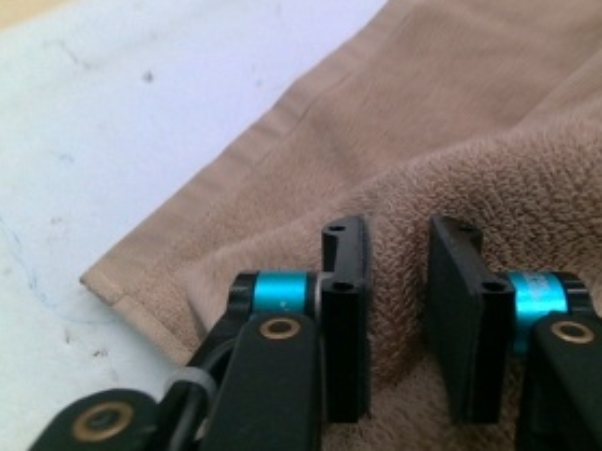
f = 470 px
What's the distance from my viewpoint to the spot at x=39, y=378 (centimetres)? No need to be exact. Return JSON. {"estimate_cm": 17}
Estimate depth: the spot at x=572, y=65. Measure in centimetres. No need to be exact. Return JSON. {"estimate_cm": 22}
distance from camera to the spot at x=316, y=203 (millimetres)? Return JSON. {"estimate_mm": 197}
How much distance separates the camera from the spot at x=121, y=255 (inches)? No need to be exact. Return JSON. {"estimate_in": 7}
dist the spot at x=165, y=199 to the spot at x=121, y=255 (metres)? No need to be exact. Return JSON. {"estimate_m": 0.03}
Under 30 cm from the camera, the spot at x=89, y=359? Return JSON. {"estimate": true}
